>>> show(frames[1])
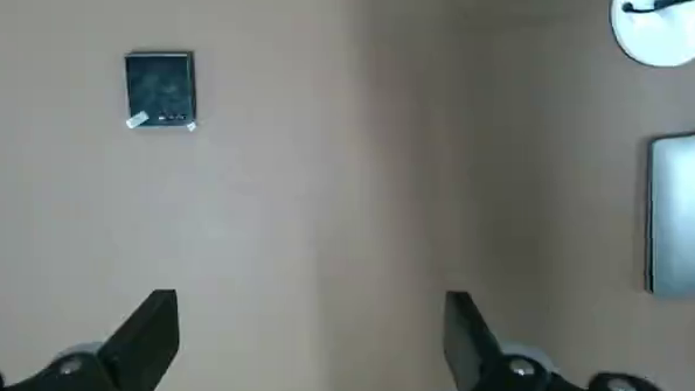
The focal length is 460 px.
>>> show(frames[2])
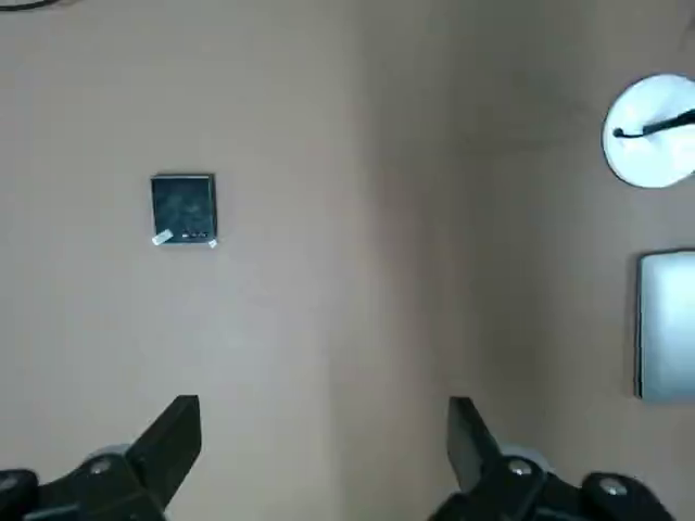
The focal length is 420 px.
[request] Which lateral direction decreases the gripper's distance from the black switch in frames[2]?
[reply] left
